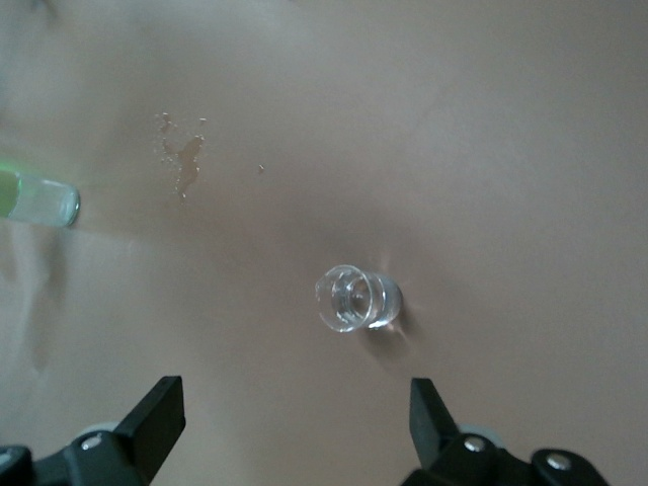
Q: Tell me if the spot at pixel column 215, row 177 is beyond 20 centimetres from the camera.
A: Yes.
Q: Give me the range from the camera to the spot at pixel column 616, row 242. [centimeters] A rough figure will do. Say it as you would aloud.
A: Twenty-five centimetres.
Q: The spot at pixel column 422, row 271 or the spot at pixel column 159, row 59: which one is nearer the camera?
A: The spot at pixel column 422, row 271.
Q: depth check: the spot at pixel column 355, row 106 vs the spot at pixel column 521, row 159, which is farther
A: The spot at pixel column 355, row 106.
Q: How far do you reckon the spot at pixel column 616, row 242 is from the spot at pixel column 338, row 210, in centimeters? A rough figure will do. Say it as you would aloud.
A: Twenty-one centimetres.
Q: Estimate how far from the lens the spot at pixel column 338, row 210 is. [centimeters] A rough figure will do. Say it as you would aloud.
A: Thirty-six centimetres.
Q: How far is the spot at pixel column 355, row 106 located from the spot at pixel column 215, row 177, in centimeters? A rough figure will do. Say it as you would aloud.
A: Nineteen centimetres.
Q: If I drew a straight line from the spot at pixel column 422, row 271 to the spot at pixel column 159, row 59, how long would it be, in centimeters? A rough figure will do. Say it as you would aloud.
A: Fifty centimetres.
